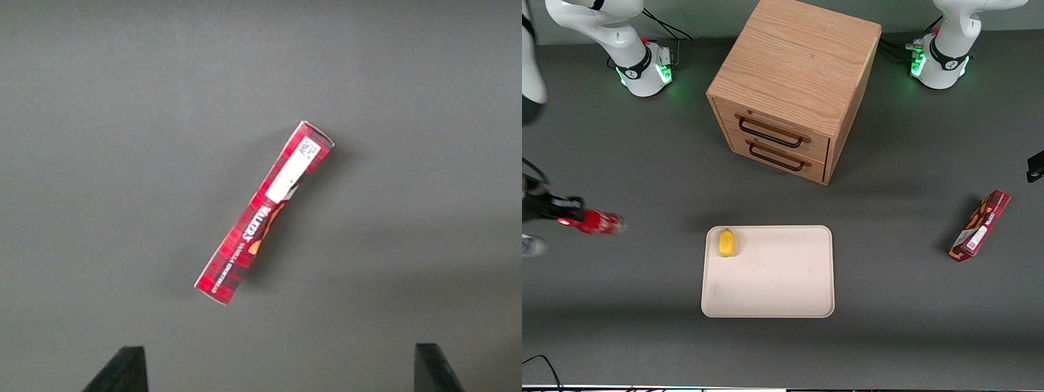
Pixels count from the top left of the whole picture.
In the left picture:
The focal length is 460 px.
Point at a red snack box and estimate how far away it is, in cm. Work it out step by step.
Position in the image: (263, 213)
Endpoints: (208, 296), (318, 130)
Size in pixels = √((318 − 208)² + (296 − 130)²) = 199 px
Actual size ≈ 21.9 cm
Distance from the camera = focal length × actual size / size in pixels = 460 × 21.9 / 199 = 50.6 cm
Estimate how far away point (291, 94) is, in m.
0.545
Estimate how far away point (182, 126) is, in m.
0.549
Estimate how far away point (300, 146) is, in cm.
47.2
